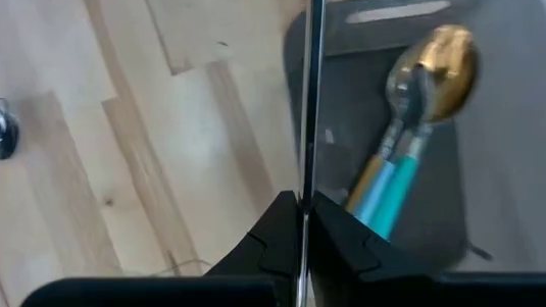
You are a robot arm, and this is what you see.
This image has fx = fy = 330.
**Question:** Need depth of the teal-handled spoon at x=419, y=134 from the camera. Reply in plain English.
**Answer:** The teal-handled spoon at x=419, y=134 lies at roughly 24cm from the camera.

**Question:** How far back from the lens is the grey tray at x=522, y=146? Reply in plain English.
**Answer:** From the lens, the grey tray at x=522, y=146 is about 25cm away.

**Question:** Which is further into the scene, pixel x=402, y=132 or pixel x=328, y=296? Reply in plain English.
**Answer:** In terms of distance to the camera, between pixel x=402, y=132 and pixel x=328, y=296 the larger belongs to pixel x=402, y=132.

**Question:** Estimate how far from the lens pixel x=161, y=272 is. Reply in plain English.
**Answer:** Pixel x=161, y=272 lies at roughly 26cm from the camera.

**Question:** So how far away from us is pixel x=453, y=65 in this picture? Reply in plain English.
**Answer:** Looking through the camera, pixel x=453, y=65 is about 22cm away.

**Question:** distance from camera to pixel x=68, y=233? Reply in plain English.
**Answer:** Pixel x=68, y=233 appears at a camera distance of 25cm.

